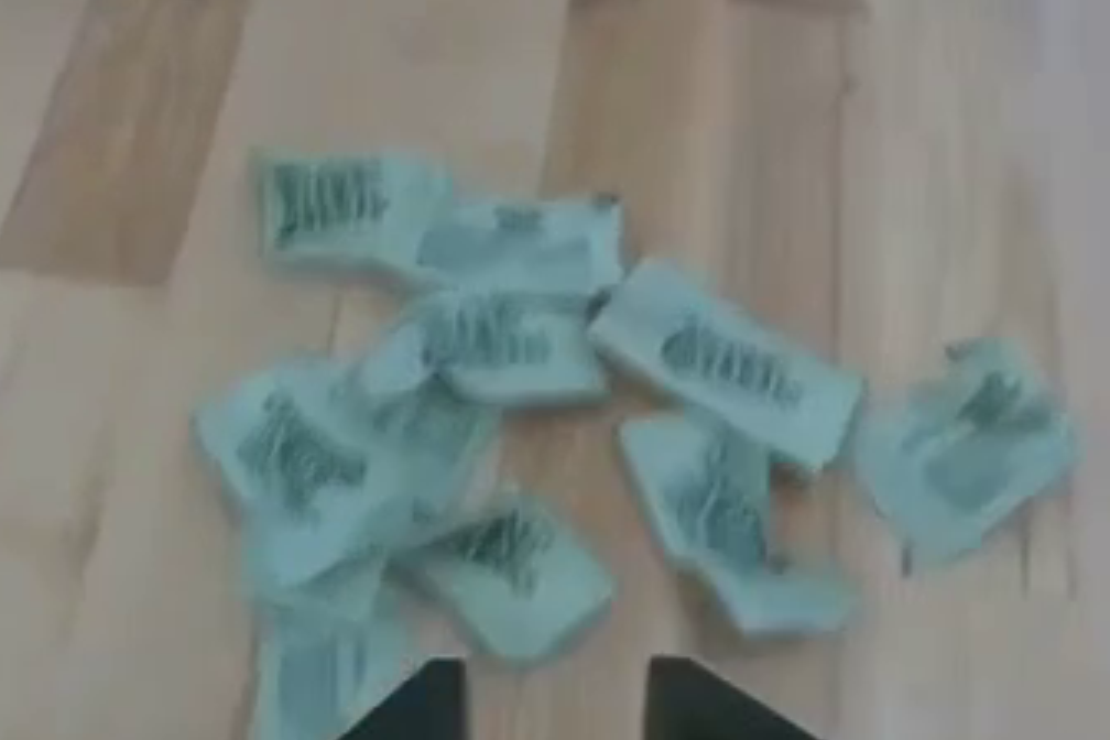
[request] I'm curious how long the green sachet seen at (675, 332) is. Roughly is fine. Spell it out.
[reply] six centimetres
